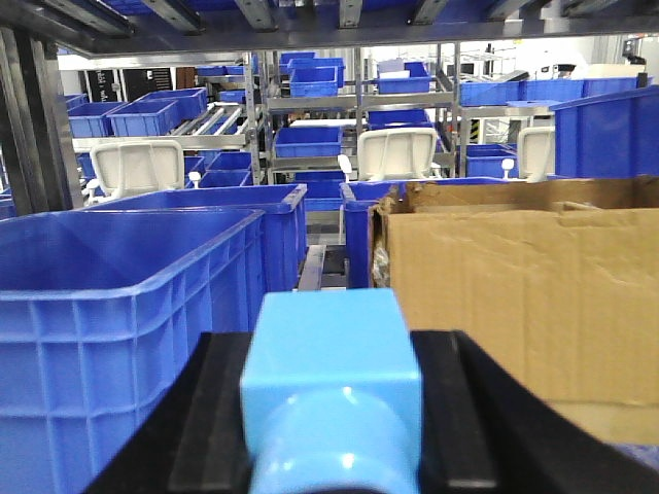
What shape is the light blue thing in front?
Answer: Roughly a block with rounded corners
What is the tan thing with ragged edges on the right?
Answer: It is an open cardboard box.
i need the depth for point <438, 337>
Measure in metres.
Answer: 0.108 meters
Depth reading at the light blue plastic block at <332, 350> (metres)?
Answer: 0.091 meters
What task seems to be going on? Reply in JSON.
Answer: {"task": "moving a held item between containers"}
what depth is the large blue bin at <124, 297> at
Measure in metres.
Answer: 0.304 meters
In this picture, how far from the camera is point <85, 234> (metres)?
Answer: 0.716 meters
